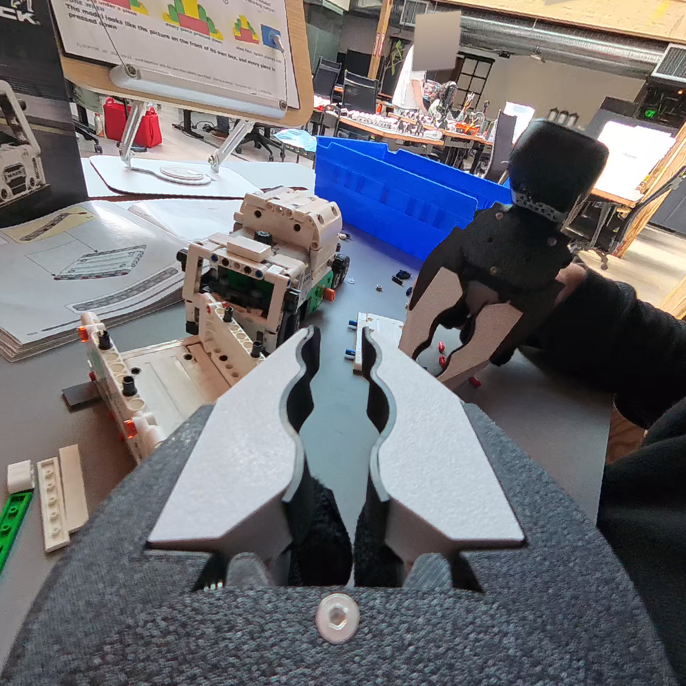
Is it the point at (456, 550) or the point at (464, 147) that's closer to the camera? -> The point at (456, 550).
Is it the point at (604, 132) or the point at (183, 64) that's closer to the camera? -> The point at (183, 64).
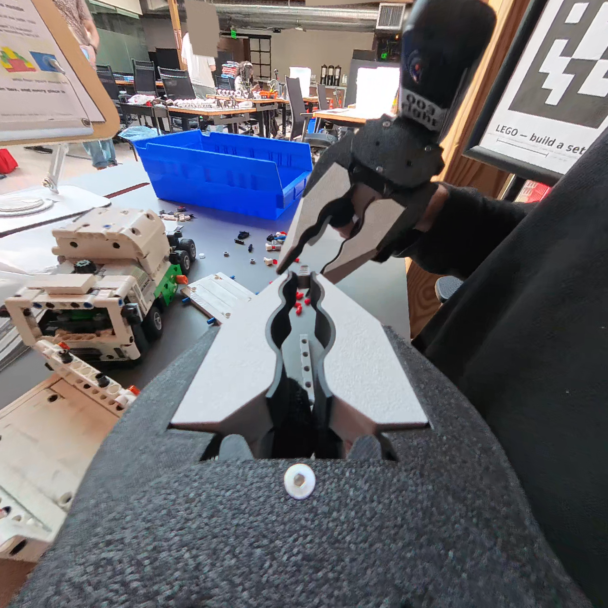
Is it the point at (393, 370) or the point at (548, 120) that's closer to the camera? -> The point at (393, 370).
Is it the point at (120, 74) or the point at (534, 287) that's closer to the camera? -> The point at (534, 287).
